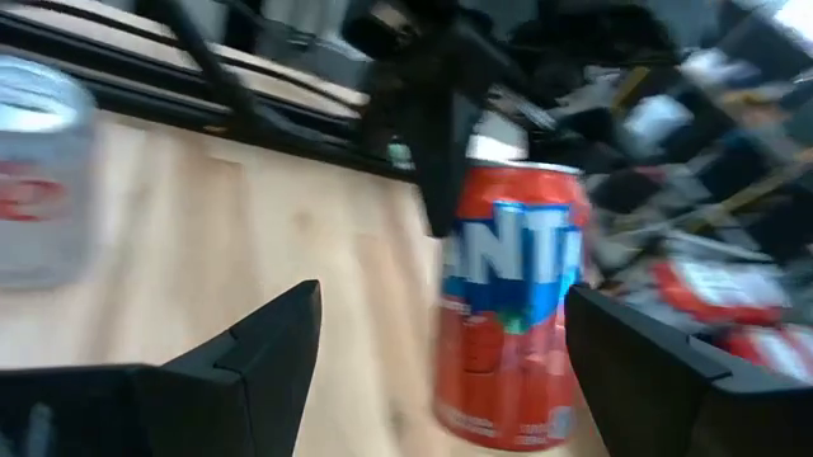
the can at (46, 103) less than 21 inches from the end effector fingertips yes
